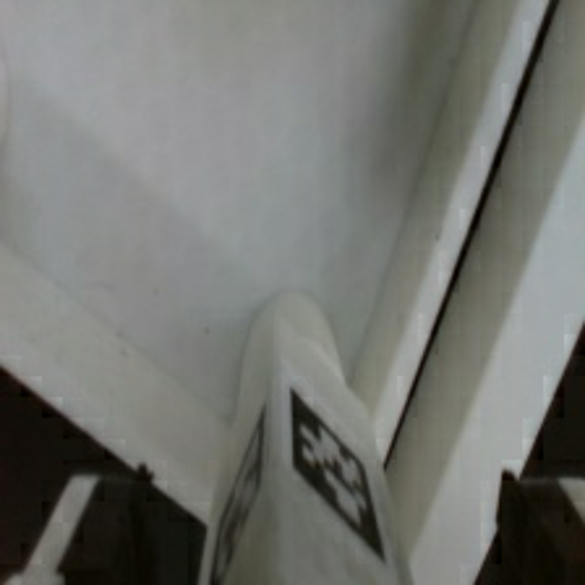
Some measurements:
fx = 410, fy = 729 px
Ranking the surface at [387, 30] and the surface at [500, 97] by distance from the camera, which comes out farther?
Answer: The surface at [387, 30].
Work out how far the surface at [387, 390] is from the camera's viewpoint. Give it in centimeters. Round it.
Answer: 12 centimeters.
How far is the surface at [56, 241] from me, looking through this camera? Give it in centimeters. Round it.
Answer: 13 centimeters.
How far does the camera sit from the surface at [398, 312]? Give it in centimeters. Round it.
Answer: 12 centimeters.
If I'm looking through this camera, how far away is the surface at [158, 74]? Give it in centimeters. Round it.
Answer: 12 centimeters.
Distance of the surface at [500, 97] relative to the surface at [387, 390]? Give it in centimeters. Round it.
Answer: 5 centimeters.
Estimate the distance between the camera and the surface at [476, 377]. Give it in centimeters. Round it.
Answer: 12 centimeters.
